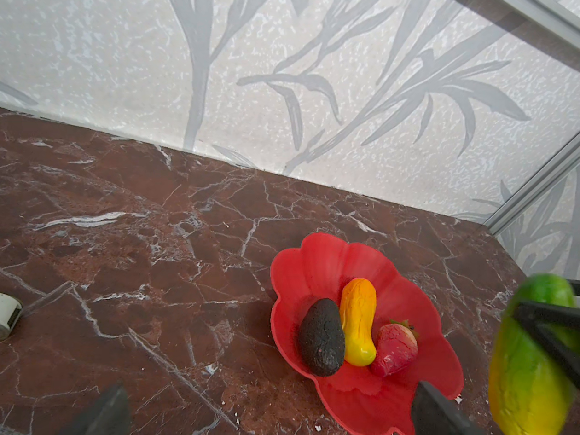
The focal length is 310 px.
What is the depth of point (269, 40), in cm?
49.1
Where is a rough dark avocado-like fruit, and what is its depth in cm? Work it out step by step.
Pixel: (321, 335)
Edges: (297, 343), (343, 333)
Apparent size = √((343 − 297)² + (343 − 333)²) = 47 px
Real size ≈ 5.1 cm
Distance = focal length × real size ÷ apparent size = 310 × 5.1 ÷ 47 = 33.6 cm
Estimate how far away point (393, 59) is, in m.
0.538
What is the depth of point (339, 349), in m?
0.331
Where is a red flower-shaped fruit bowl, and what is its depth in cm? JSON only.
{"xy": [368, 403], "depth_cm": 34.6}
